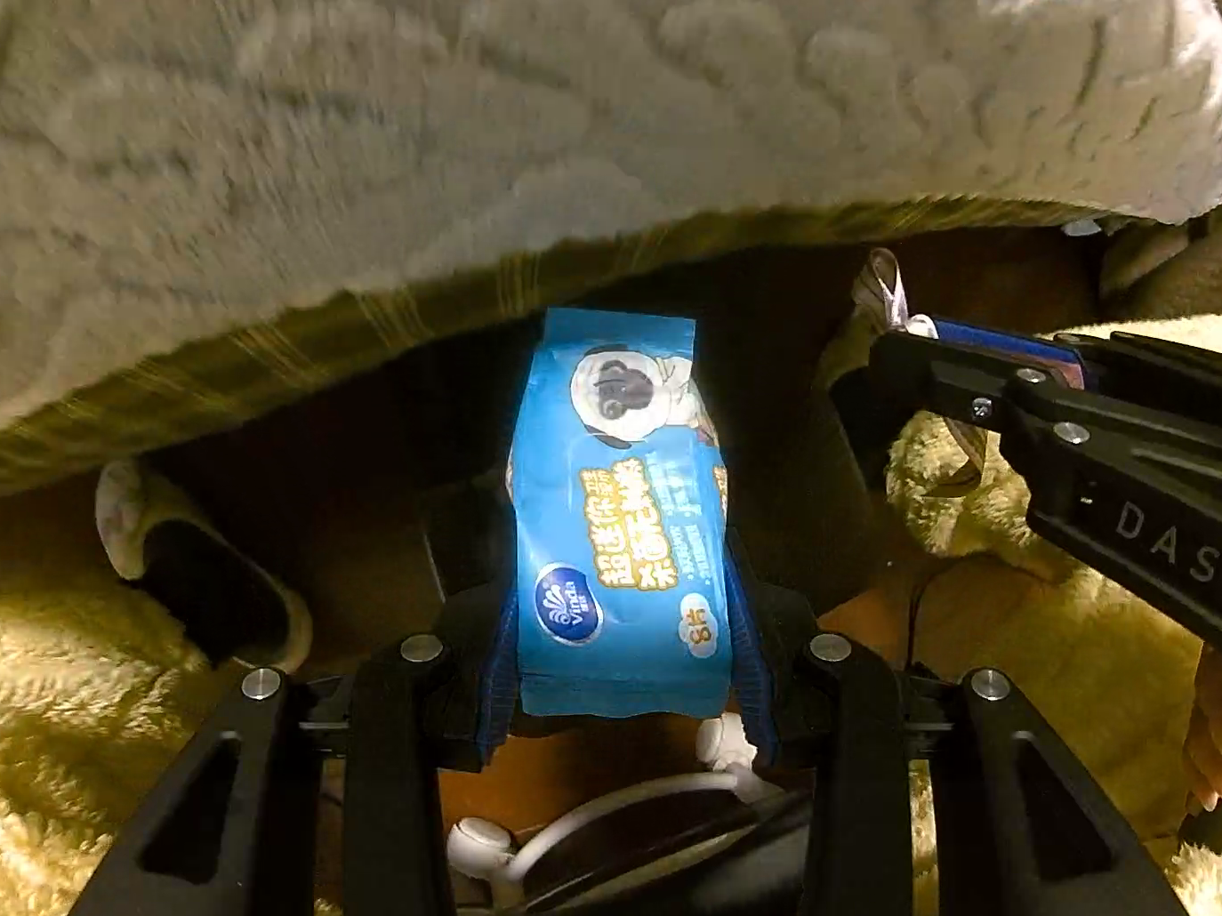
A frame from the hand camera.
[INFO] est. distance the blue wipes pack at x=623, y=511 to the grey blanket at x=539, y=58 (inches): 3.2
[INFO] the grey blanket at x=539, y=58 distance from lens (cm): 7.3
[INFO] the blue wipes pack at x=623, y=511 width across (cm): 4.1
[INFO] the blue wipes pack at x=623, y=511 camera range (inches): 4.1
